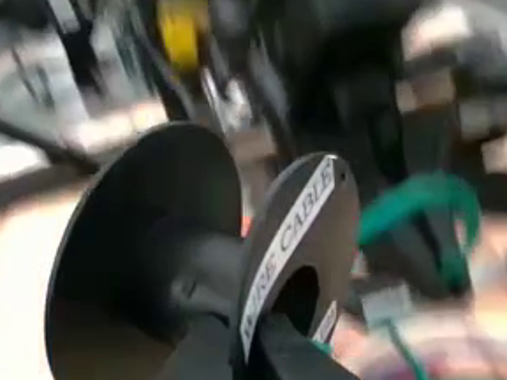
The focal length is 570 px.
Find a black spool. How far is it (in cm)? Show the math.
Pixel: (157, 266)
Edge pixels: (48, 306), (352, 184)
Apparent span = √((352 − 48)² + (306 − 184)²) = 328 px
True span ≈ 7.0 cm
Depth = focal length × true span / apparent span = 570 × 7.0 / 328 = 12.2 cm
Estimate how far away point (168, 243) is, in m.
0.127
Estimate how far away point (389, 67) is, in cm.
24.9
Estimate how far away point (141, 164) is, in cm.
12.5
